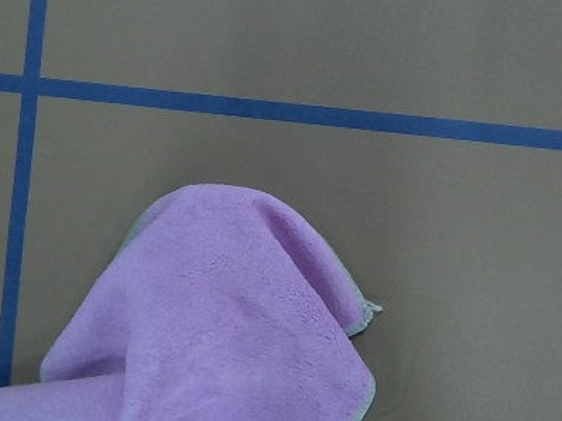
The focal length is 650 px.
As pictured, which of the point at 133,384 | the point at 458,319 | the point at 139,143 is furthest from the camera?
the point at 139,143

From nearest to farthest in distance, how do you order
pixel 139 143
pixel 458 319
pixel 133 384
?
pixel 133 384
pixel 458 319
pixel 139 143

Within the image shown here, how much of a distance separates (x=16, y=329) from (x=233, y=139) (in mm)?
170

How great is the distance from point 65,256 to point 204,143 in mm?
104

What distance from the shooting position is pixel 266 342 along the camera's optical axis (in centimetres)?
33.9

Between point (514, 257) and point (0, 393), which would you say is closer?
point (514, 257)

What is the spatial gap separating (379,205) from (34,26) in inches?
8.62

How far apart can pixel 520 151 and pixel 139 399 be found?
22.5cm

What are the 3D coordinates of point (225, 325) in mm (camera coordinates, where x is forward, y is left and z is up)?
(328, 27, -57)

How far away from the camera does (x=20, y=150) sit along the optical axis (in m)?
0.38

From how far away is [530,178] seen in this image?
32.9cm

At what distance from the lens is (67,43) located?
0.37 metres

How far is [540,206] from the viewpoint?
329 mm

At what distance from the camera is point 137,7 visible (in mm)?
364

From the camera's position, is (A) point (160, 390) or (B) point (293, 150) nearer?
(A) point (160, 390)

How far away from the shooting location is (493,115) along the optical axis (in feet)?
1.08

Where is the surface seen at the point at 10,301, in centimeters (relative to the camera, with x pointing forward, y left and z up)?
(39.1, 15.6, -5.3)

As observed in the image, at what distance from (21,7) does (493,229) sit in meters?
0.29

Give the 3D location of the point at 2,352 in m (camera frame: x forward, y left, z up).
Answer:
(0.394, 0.162, -0.083)

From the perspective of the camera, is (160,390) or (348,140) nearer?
(160,390)

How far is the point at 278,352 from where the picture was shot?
0.34 m

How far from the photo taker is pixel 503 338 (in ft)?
1.11

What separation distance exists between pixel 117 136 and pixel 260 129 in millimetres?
82
